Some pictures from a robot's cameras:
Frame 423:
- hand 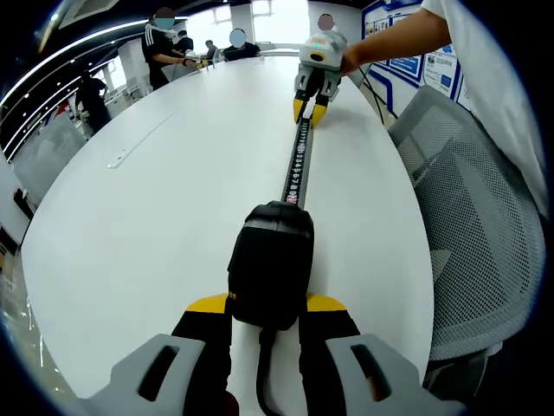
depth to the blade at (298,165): 9.6 inches.
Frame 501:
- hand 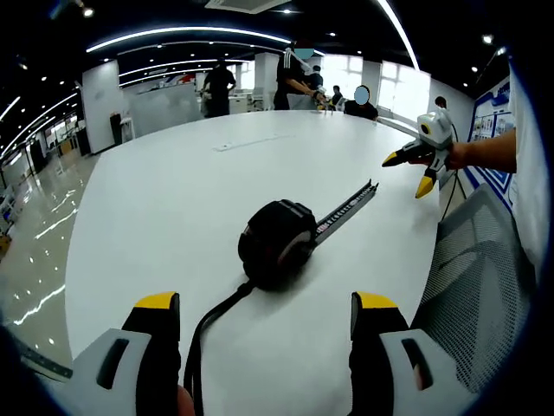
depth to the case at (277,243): 6.1 inches.
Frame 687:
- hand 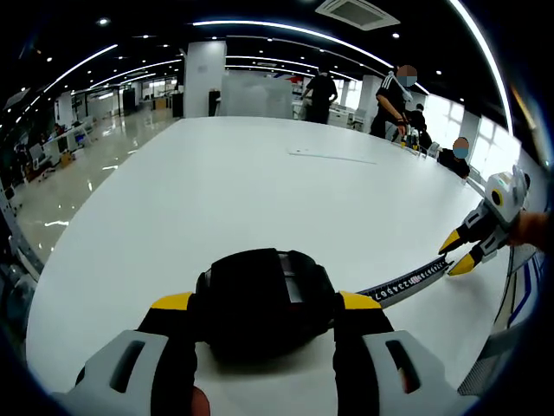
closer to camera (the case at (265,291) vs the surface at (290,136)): The case at (265,291).
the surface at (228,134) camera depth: 22.3 inches.
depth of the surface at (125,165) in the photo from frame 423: 11.7 inches.
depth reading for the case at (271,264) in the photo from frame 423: 3.3 inches.
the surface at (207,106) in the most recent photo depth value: 144.9 inches.
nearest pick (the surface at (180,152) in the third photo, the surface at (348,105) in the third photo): The surface at (180,152) in the third photo.
